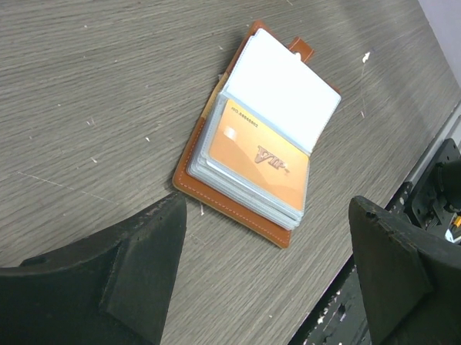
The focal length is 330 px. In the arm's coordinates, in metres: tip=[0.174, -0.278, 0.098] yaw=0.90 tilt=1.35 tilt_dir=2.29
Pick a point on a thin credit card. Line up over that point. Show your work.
Thin credit card: at (250, 149)
Where the gripper would land: (184, 232)
Error right in the picture ≈ 0.034 m
Error up in the picture ≈ 0.060 m
Picture right, in the arm's axes = (cos(yaw), sin(yaw)) = (cos(0.90), sin(0.90)) = (0.622, 0.783)
Picture up, in the arm's axes = (-sin(yaw), cos(yaw)) = (-0.783, 0.622)
Move = error right · picture right + error up · picture up = 0.034 · (0.622, 0.783) + 0.060 · (-0.783, 0.622) = (-0.026, 0.064) m
Target = tip + move = (0.174, -0.278) + (-0.026, 0.064) = (0.148, -0.214) m
Length of the move = √((-0.026)² + 0.064²) = 0.069 m
Already lined up (within 0.02 m)? 0.069 ≥ 0.02, so no
